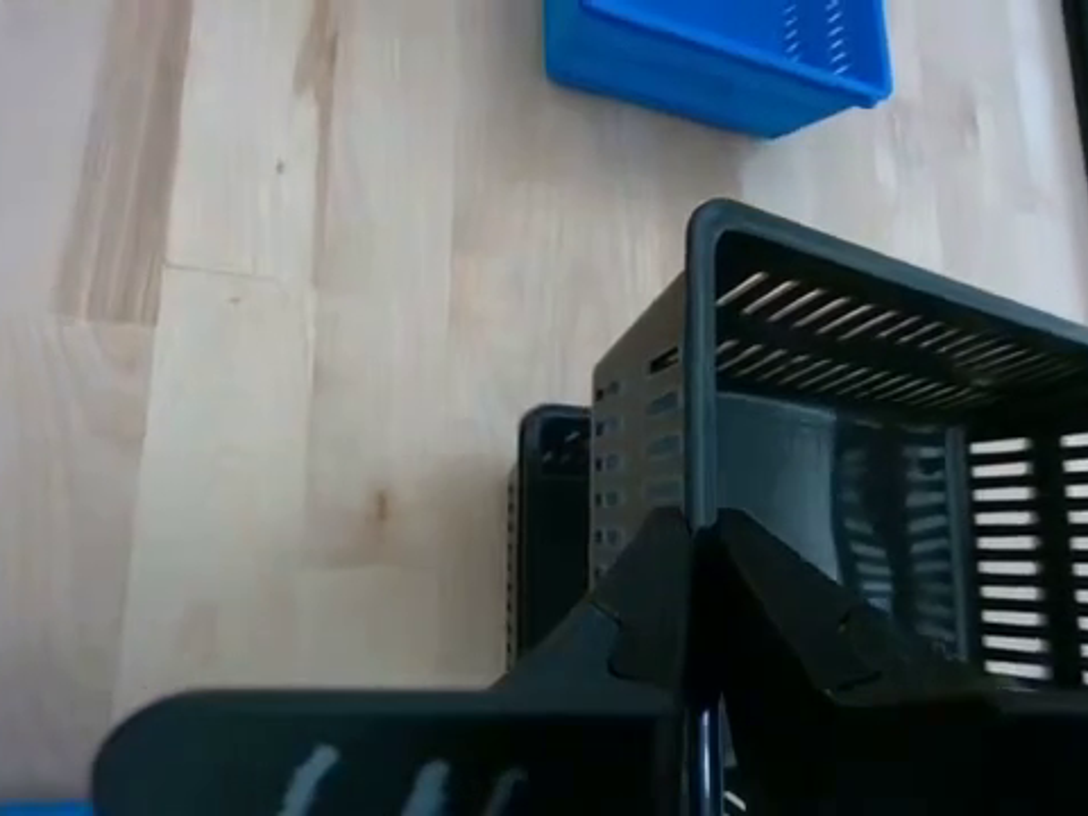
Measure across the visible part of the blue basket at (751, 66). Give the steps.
Physical size ~ 14.5 cm
Edge pixels: (547, 69), (889, 69)
Apparent size = 889 - 547 = 342 px
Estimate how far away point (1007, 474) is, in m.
0.20
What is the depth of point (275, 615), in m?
0.22
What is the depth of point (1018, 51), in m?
0.49
